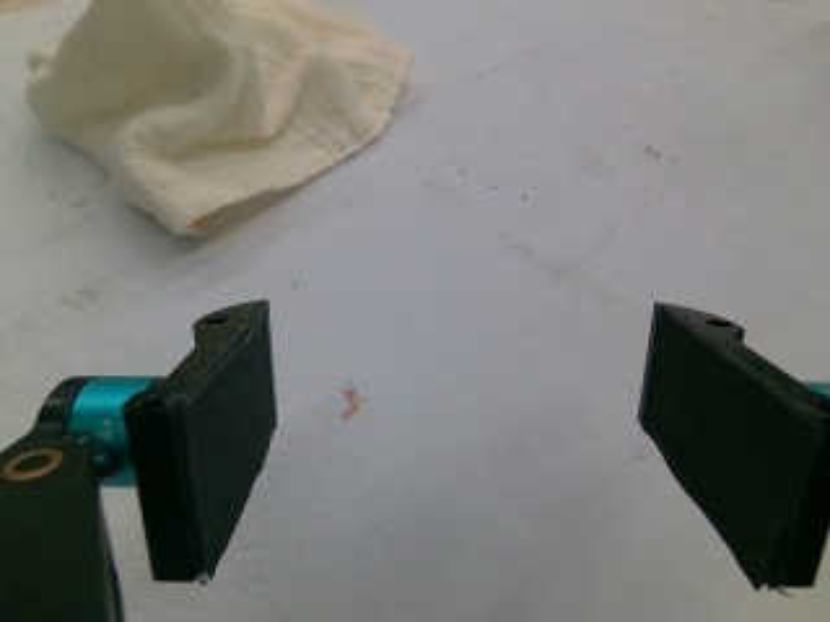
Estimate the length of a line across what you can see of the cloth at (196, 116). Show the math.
Physical size ≈ 15.7 cm
Edges: (37, 116), (390, 116)
Apparent size = 390 - 37 = 353 px
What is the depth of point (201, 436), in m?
0.07
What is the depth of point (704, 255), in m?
0.22
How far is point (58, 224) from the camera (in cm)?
22.7
